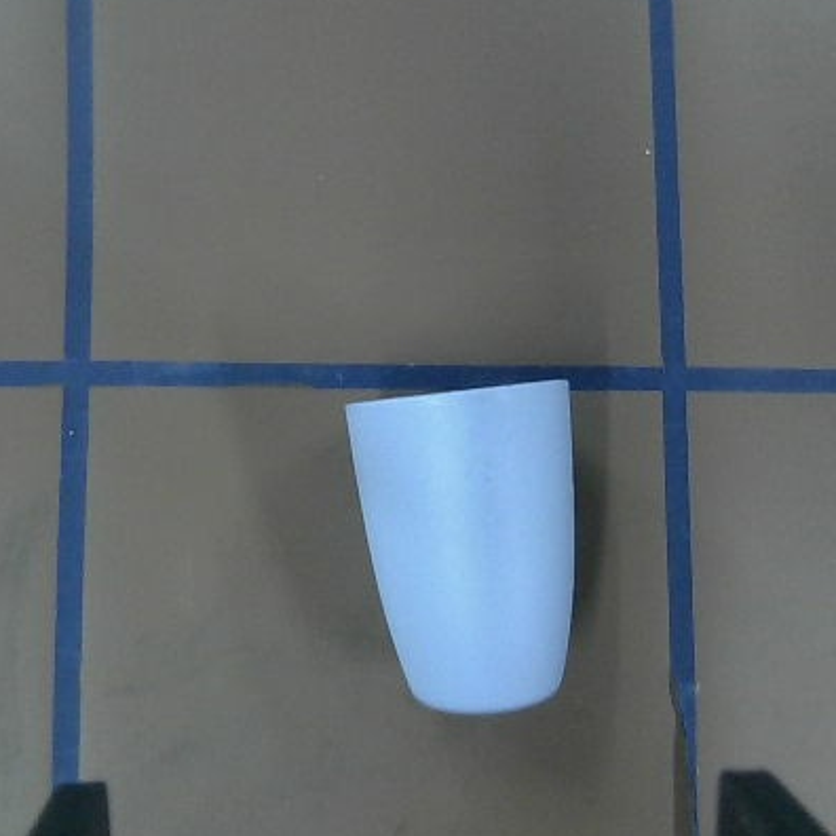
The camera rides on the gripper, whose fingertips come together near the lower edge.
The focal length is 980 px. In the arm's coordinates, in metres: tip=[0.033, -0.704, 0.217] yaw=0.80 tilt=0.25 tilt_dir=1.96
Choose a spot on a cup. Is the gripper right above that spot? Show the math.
Cup: pixel (463, 471)
Spot straight below the gripper: (315, 668)
Offset right in the image ~ 0.044 m
Offset up in the image ~ 0.068 m
Image right, in the arm's axes = (cos(yaw), sin(yaw)) = (cos(0.80), sin(0.80)) = (0.697, 0.717)
Image up, in the arm's axes = (-sin(yaw), cos(yaw)) = (-0.717, 0.697)
Move = offset right * image right + offset up * image up = 0.044 * (0.697, 0.717) + 0.068 * (-0.717, 0.697) = (-0.018, 0.079) m
Goal = tip + move = (0.033, -0.704) + (-0.018, 0.079) = (0.015, -0.625) m
Distance to move = sqrt((-0.018)**2 + 0.079**2) = 0.081 m
Lined up (within 0.02 m)? 0.081 >= 0.02, so no
